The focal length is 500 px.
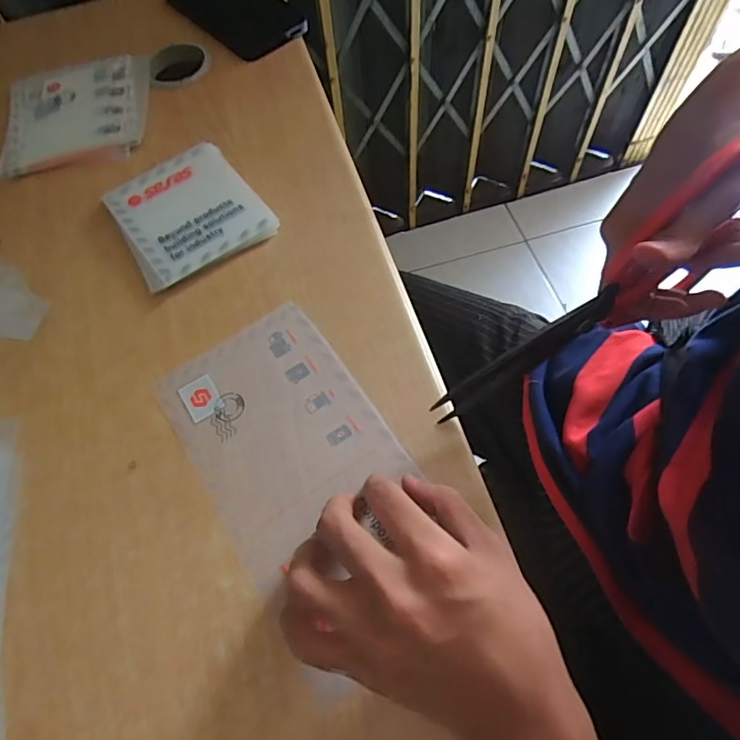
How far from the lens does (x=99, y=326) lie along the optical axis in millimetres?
346

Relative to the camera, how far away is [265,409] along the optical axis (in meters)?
0.312

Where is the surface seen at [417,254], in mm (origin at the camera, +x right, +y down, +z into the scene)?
(121, -293, 1287)

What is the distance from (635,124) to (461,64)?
59.4 centimetres

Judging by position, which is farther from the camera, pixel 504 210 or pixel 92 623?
pixel 504 210

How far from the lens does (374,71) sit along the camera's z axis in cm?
96.0

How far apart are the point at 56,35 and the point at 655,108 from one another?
1.330 metres

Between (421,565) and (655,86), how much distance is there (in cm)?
144.1

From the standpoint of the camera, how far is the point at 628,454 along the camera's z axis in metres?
0.388

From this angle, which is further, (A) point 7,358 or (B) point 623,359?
(B) point 623,359

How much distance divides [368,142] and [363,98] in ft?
0.340

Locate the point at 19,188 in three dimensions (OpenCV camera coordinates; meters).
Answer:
(-0.282, -0.146, 0.404)

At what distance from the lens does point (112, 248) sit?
0.375m

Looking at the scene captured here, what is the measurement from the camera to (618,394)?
42.5 cm

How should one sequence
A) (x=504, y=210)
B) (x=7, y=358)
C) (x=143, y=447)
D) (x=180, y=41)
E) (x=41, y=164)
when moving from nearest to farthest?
(x=143, y=447)
(x=7, y=358)
(x=41, y=164)
(x=180, y=41)
(x=504, y=210)

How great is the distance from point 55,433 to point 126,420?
1.73 inches

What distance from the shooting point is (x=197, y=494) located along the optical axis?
29.0cm

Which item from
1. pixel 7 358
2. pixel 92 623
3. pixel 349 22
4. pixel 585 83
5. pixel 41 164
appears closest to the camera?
pixel 92 623

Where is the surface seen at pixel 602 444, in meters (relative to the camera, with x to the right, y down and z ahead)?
(0.185, 0.059, 0.405)

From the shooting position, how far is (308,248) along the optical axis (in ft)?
1.198

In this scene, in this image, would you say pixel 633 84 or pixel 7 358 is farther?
pixel 633 84

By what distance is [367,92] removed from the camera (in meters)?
0.991

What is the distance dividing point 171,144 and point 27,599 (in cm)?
35.0
